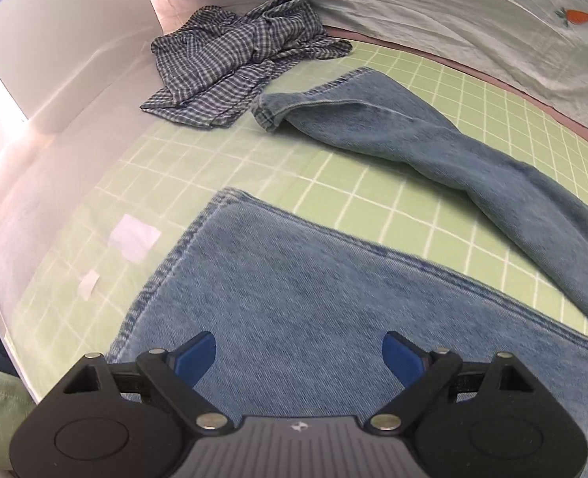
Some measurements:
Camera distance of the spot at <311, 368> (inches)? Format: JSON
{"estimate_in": 7.5}
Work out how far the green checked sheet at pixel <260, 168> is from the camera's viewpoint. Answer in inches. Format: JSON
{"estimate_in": 11.5}
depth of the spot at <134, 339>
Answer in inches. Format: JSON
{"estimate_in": 8.2}
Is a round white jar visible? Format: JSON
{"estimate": false}
